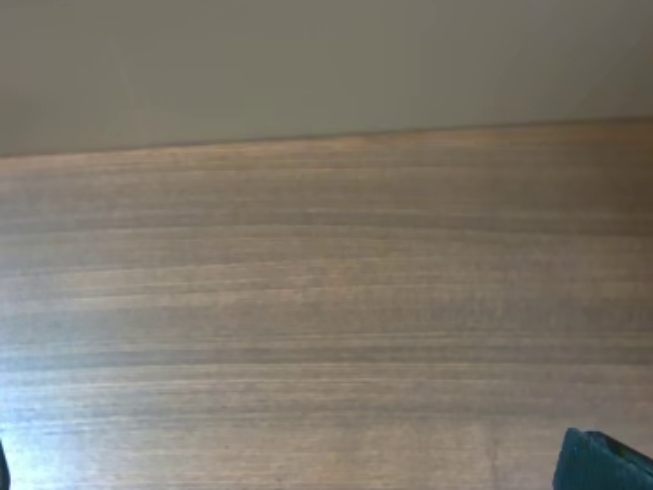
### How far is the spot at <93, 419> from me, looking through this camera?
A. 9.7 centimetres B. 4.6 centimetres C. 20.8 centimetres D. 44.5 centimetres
D. 44.5 centimetres

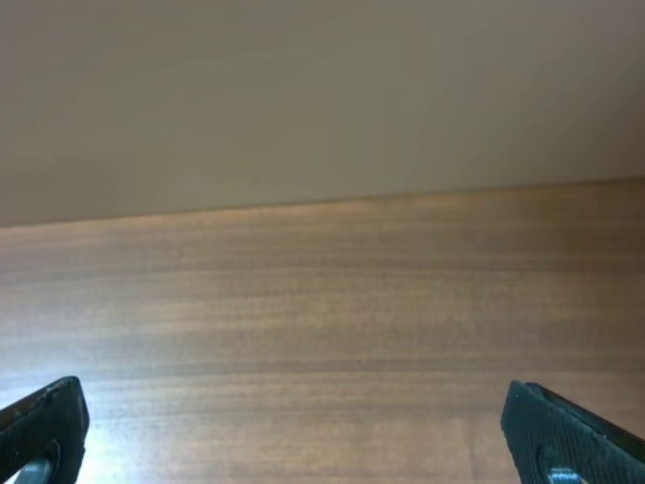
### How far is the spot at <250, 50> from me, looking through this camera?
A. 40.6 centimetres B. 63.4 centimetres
A. 40.6 centimetres

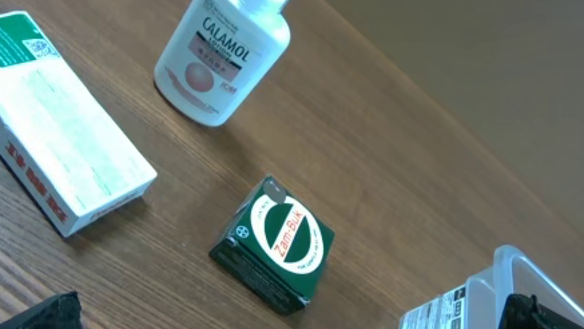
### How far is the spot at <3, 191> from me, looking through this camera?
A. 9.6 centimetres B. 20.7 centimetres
B. 20.7 centimetres

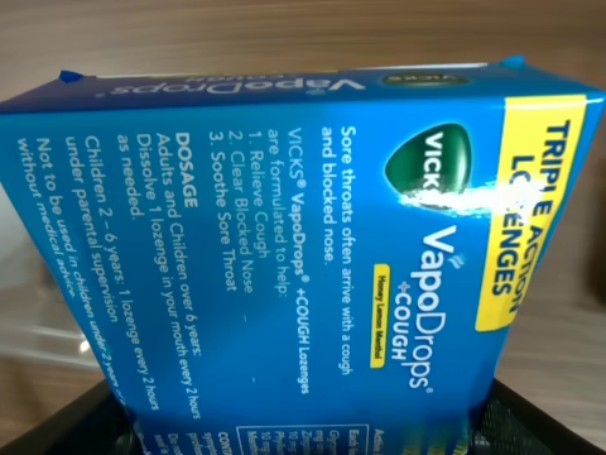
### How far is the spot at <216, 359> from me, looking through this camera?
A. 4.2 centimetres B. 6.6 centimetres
B. 6.6 centimetres

